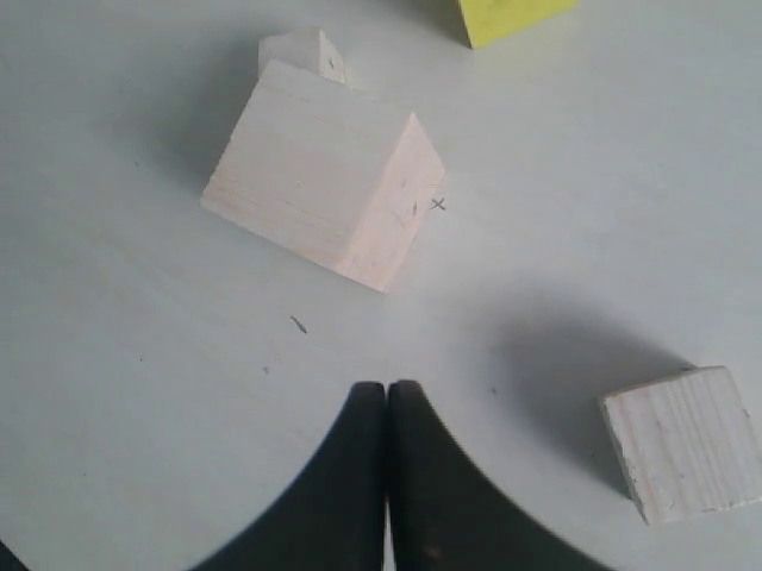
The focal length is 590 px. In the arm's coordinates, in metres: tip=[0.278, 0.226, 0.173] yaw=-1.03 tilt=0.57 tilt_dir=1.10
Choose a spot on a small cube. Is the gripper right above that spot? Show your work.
Small cube: pixel (681, 428)
Where the gripper would land: (495, 372)
Error right in the picture: about 0.077 m
Error up in the picture: about -0.016 m
Picture right, in the arm's axes = (cos(yaw), sin(yaw)) = (cos(-1.03), sin(-1.03)) = (0.515, -0.857)
Picture up, in the arm's axes = (-sin(yaw), cos(yaw)) = (0.857, 0.515)
Move = error right * picture right + error up * picture up = 0.077 * (0.515, -0.857) + (-0.016) * (0.857, 0.515) = (0.026, -0.074) m
New position = tip + move = (0.278, 0.226) + (0.026, -0.074) = (0.304, 0.152) m
Length of the move = sqrt(0.026^2 + (-0.074)^2) = 0.078 m
Lined up (within 0.02 m)? 0.078 >= 0.02, so no
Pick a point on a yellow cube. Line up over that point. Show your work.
Yellow cube: pixel (491, 18)
Where the gripper would land: (495, 372)
Error right in the picture: about 0.000 m
Error up in the picture: about 0.186 m
Picture right, in the arm's axes = (cos(yaw), sin(yaw)) = (cos(-1.03), sin(-1.03)) = (0.515, -0.857)
Picture up, in the arm's axes = (-sin(yaw), cos(yaw)) = (0.857, 0.515)
Move = error right * picture right + error up * picture up = 0.000 * (0.515, -0.857) + 0.186 * (0.857, 0.515) = (0.159, 0.096) m
New position = tip + move = (0.278, 0.226) + (0.159, 0.096) = (0.437, 0.322) m
Length of the move = sqrt(0.159^2 + 0.096^2) = 0.186 m
Already lined up (within 0.02 m)? 0.186 >= 0.02, so no
